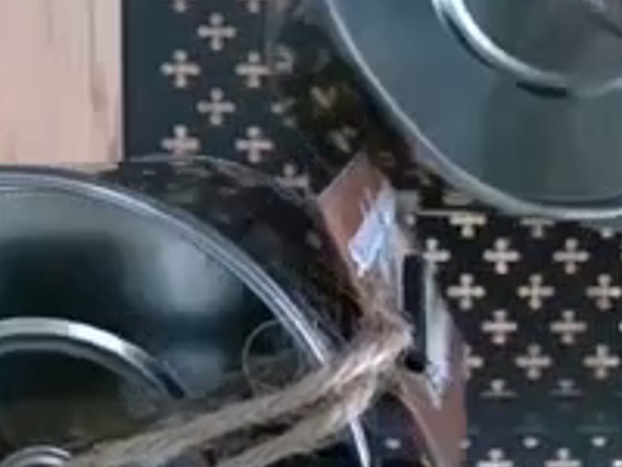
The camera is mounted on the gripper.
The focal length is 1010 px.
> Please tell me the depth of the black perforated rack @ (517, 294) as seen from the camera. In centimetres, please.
Depth: 23.2 centimetres.
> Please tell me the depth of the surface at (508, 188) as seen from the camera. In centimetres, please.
Depth: 14.0 centimetres.
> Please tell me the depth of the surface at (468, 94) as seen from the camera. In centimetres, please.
Depth: 13.7 centimetres.
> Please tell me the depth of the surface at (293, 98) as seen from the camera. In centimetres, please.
Depth: 22.4 centimetres.
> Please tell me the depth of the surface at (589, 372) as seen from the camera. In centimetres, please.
Depth: 23.4 centimetres.
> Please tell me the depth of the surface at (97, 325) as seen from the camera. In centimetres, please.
Depth: 11.6 centimetres.
